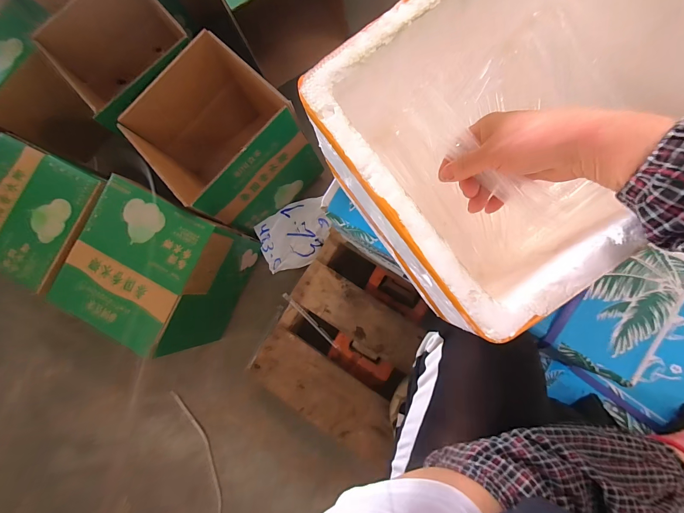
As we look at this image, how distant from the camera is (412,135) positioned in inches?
13.73

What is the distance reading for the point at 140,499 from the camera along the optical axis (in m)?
0.782

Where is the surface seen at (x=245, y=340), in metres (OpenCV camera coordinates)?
(-0.262, 0.229, 0.857)

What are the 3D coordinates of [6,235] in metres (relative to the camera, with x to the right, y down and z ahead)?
(-0.710, -0.045, 0.666)

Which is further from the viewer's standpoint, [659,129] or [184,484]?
[184,484]

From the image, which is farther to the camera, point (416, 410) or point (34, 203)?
point (34, 203)

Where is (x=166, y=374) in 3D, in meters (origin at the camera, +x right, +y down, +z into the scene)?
(-0.449, 0.302, 0.807)

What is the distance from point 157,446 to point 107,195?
63.5cm

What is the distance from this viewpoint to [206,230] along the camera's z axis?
616 mm

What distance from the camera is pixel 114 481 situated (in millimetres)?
775

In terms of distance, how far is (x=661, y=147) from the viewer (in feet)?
0.604

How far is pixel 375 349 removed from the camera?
0.717 meters

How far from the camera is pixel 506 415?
353 millimetres

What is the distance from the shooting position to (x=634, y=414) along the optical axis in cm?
47.8

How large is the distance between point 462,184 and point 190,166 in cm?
81.2

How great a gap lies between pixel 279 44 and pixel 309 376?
96.1 centimetres

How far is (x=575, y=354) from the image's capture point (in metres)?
0.390

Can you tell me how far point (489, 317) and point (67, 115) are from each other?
1267 mm

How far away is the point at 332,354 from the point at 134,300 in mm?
440

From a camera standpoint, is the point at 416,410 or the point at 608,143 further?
the point at 416,410

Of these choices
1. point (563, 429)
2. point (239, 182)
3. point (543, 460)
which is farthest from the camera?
point (239, 182)

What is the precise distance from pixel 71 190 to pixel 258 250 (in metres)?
0.415

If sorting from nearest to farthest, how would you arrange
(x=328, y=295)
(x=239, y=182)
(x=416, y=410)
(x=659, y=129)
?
1. (x=659, y=129)
2. (x=416, y=410)
3. (x=239, y=182)
4. (x=328, y=295)
